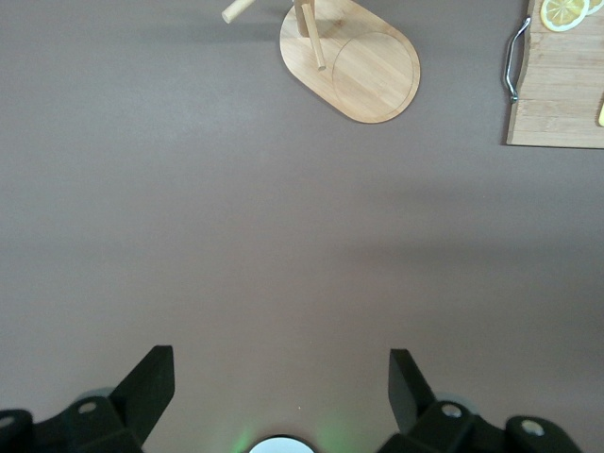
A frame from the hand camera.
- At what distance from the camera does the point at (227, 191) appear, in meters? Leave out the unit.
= 0.592
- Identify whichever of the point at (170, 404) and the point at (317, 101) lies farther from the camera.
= point at (170, 404)
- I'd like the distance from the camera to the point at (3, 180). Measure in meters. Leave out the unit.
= 0.596
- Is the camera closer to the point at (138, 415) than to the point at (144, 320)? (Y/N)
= Y
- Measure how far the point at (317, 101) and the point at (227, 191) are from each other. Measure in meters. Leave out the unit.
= 0.199
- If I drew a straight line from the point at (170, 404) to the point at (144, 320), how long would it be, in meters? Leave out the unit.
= 0.175
